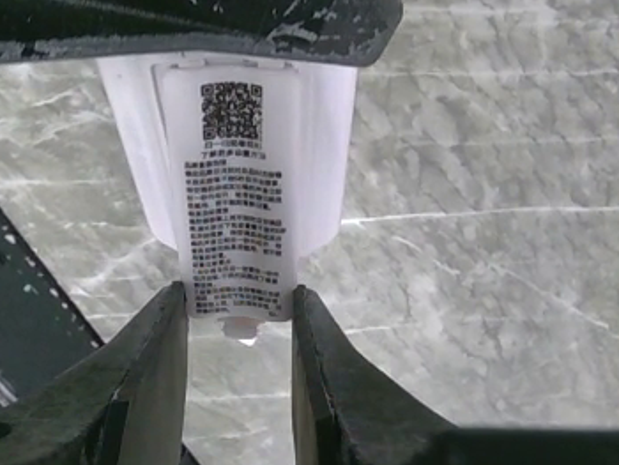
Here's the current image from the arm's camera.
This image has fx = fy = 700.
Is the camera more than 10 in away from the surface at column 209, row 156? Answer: no
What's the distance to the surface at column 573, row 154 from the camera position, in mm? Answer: 344 mm
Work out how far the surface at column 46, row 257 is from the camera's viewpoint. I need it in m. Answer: 0.343 m
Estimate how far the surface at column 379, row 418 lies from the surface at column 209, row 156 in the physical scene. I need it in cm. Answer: 6.6 cm
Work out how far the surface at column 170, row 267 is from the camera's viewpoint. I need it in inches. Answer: 14.0 in
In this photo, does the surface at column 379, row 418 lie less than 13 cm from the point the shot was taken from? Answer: yes
